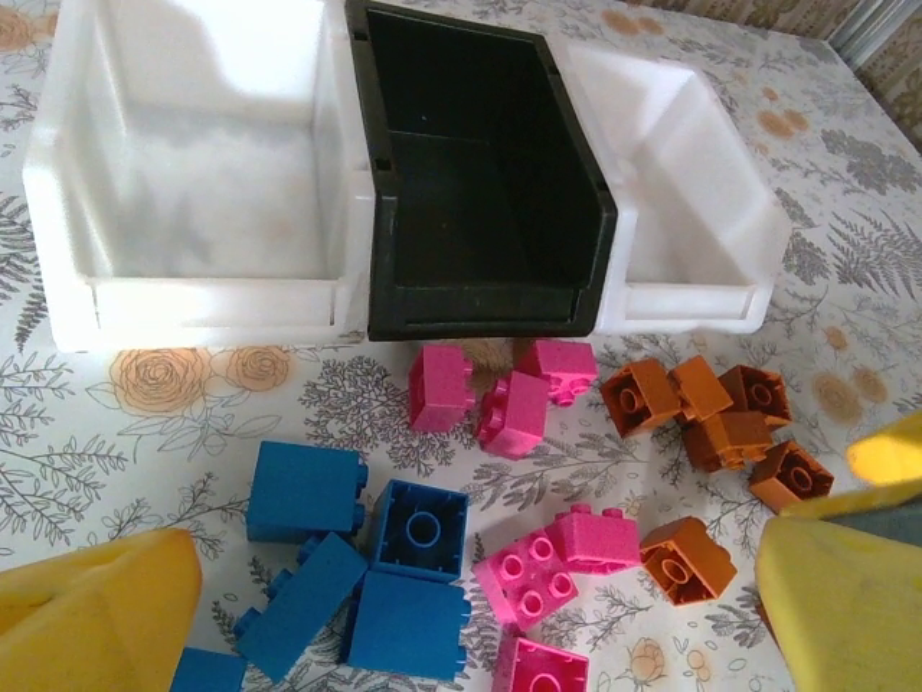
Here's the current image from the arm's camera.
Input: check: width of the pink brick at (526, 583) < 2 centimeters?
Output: no
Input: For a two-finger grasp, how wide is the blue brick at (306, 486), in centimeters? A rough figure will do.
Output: 4 centimeters
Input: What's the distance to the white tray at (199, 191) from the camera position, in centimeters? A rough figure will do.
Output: 30 centimeters
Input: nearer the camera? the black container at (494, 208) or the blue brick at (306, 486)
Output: the blue brick
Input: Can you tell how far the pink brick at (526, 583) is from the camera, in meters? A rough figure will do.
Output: 0.23 meters
